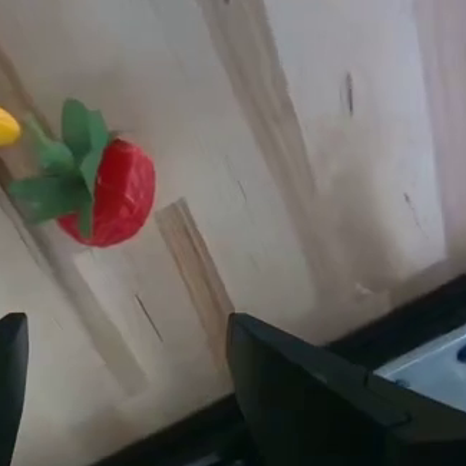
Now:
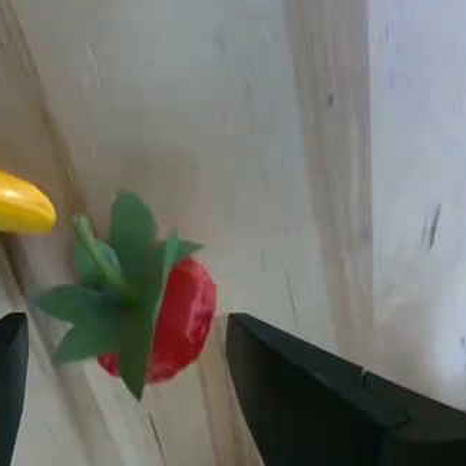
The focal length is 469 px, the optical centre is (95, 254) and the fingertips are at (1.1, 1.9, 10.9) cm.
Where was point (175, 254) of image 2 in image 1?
[107, 136]
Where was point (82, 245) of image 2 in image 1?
[40, 145]
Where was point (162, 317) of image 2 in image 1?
[100, 182]
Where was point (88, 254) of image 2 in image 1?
[45, 150]
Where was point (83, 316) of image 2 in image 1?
[47, 196]
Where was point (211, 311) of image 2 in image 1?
[150, 181]
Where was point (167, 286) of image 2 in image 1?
[102, 159]
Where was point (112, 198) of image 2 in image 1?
[60, 106]
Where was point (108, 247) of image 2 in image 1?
[61, 143]
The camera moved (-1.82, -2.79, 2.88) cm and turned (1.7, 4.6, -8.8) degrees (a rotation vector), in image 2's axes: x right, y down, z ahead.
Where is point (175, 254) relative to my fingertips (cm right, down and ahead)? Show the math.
In image 1: (107, 136)
Lens distortion: small
With the camera's turn undone = (107, 136) rotated by (-1.7, -4.6, 8.8) degrees = (86, 151)
Parallax in y = 151 - 254 = -103 px
Pixels from centre = 151 - 254 = -103 px
Depth = (focal length * move down - pixels from centre * move ahead) / parallax = (469 * (-2.79) - (-103) * 2.88) / (-103) = (-1308.51 - (-296.64)) / (-103) = -1011.87 / (-103) = 9.8 cm
Right of the camera = (x - centre x) * depth / focal length = (175 - 95) * 9.8 / 469 = 1.7 cm
Down from the camera = (y - centre y) * depth / focal length = (254 - 254) * 9.8 / 469 = 0.0 cm
Offset = (right, down, depth) - fingertips = (1.7, 0.0, 9.8) - (1.1, 1.9, 10.9) = (0.6, -1.9, -1.1) cm
Would closing now pinch that exact spot? no
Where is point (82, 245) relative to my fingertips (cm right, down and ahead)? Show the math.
In image 1: (40, 145)
Lens distortion: small
With the camera's turn undone = (40, 145) rotated by (-1.7, -4.6, 8.8) degrees = (18, 148)
Parallax in y = 148 - 245 = -97 px
Pixels from centre = 148 - 254 = -106 px
Depth = (focal length * move down - pixels from centre * move ahead) / parallax = (469 * (-2.79) - (-106) * 2.88) / (-97) = (-1308.51 - (-305.28)) / (-97) = -1003.23 / (-97) = 10.3 cm
Right of the camera = (x - centre x) * depth / focal length = (82 - 95) * 10.3 / 469 = -0.3 cm
Down from the camera = (y - centre y) * depth / focal length = (245 - 254) * 10.3 / 469 = -0.2 cm
Offset = (right, down, depth) - fingertips = (-0.3, -0.2, 10.3) - (1.1, 1.9, 10.9) = (-1.4, -2.1, -0.6) cm
Would closing now pinch that exact spot? no
